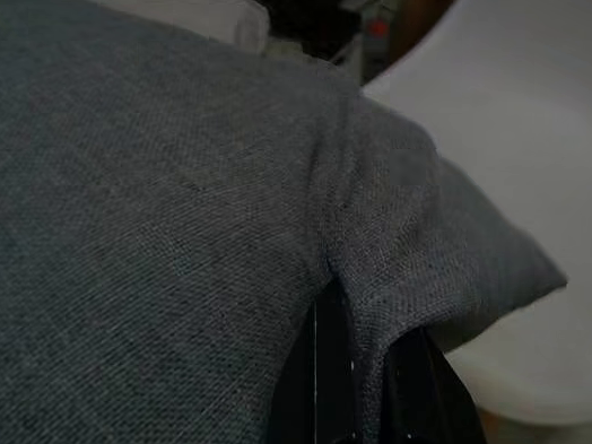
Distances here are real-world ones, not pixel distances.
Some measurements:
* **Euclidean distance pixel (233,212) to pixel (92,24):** 3.5 in
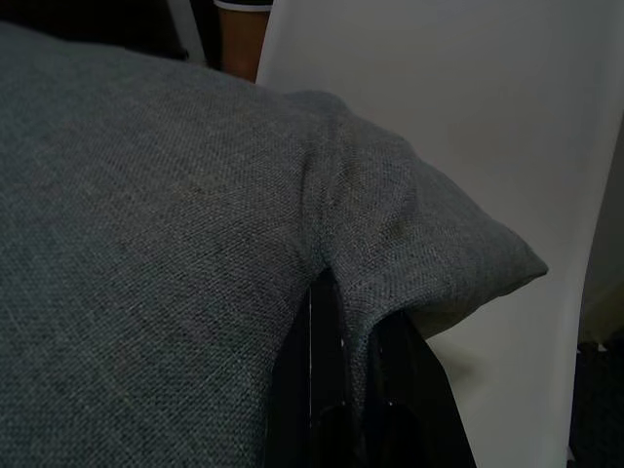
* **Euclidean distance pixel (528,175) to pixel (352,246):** 14.1 in
